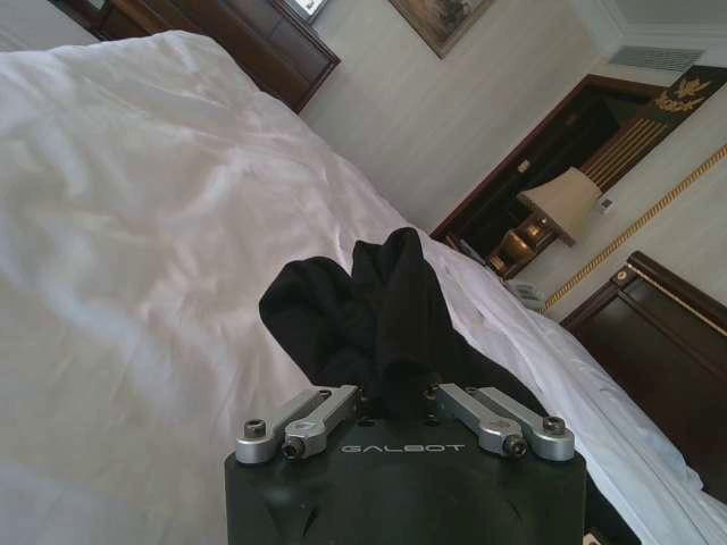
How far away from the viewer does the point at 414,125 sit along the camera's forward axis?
3.44 m

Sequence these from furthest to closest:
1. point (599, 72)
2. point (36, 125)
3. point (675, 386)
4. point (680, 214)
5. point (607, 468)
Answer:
point (599, 72)
point (680, 214)
point (675, 386)
point (607, 468)
point (36, 125)

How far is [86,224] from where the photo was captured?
0.33m

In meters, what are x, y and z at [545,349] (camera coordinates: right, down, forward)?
(0.478, 0.188, 1.185)

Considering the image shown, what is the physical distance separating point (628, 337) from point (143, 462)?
2.28m

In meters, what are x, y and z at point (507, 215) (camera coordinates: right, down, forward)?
(1.172, -0.521, 3.706)

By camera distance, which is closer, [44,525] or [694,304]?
[44,525]

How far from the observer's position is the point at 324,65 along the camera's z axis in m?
2.71

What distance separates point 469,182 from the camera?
146.70 inches

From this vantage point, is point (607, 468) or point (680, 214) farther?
point (680, 214)

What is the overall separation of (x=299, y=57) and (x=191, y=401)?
2.78 metres

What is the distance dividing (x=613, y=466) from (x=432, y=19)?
10.230 ft

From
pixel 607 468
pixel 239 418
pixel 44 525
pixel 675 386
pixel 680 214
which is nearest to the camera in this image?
pixel 44 525

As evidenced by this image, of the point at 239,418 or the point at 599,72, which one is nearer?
the point at 239,418

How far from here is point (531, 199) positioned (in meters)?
2.55

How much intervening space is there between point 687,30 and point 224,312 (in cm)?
367.9

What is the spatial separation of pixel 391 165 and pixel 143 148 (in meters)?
3.22

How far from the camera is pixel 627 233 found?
2385mm

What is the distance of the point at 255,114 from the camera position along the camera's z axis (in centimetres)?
105.5

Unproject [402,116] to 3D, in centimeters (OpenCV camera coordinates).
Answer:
(28.3, -122.8, 340.0)

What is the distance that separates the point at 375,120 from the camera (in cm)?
338.4

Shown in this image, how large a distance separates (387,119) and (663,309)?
2.26 m

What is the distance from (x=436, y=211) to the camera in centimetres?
380.9
